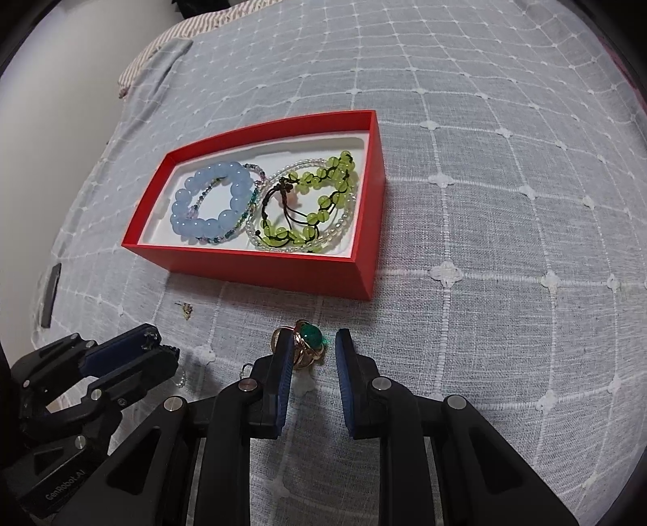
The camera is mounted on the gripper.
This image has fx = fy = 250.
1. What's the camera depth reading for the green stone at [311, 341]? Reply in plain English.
Depth: 12.4cm.
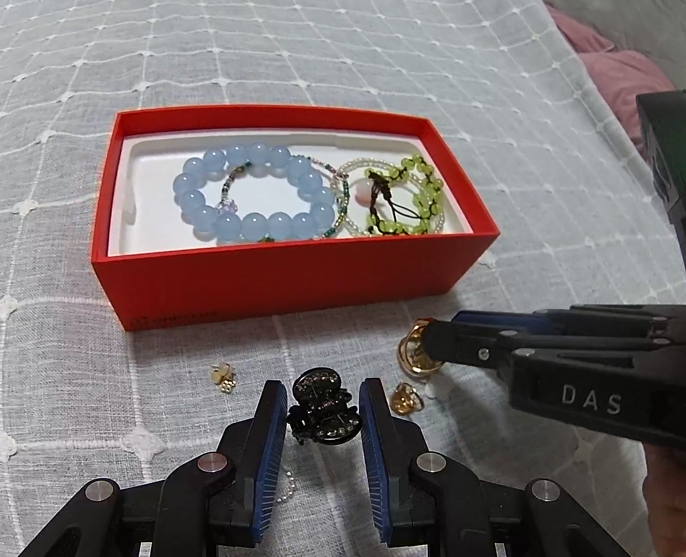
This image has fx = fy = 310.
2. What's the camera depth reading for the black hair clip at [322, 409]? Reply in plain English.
Depth: 11.0cm.
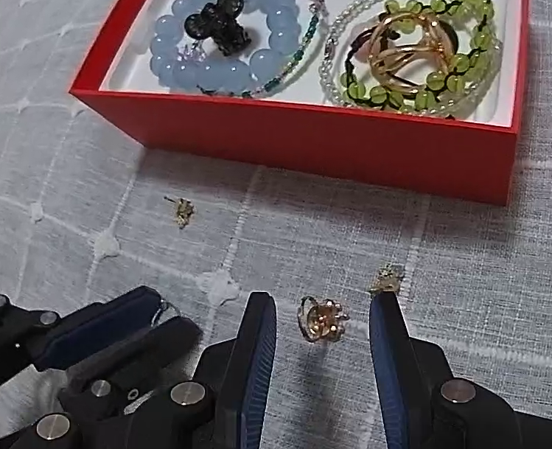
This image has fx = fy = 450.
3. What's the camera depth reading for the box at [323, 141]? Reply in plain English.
Depth: 14.7cm.
